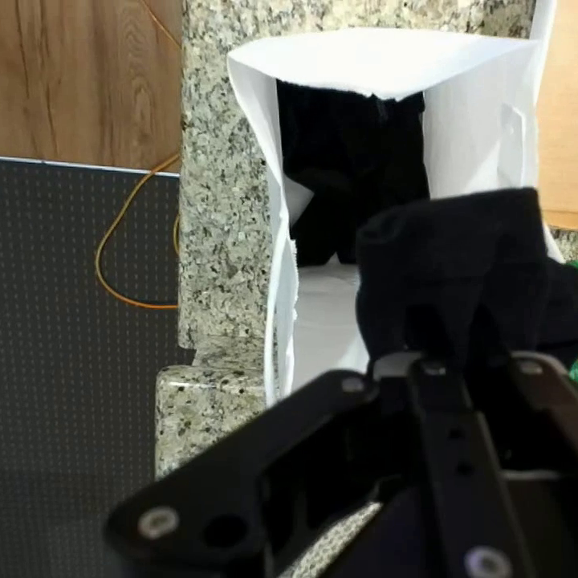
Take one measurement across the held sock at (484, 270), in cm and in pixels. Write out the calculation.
True span ~ 4.1 cm
Opposite edges: (478, 192), (492, 364)
Span in pixels = sqrt((492 - 478)**2 + (364 - 192)**2) = 173 px
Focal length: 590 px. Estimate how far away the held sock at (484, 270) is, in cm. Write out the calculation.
Distance from the camera = focal length * true span / span in pixels = 590 * 4.1 / 173 = 14.0 cm
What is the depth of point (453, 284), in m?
0.144
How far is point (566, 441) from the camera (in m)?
0.096
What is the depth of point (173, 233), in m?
1.459
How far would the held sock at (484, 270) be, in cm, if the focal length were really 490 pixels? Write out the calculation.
Distance from the camera = focal length * true span / span in pixels = 490 * 4.1 / 173 = 11.6 cm
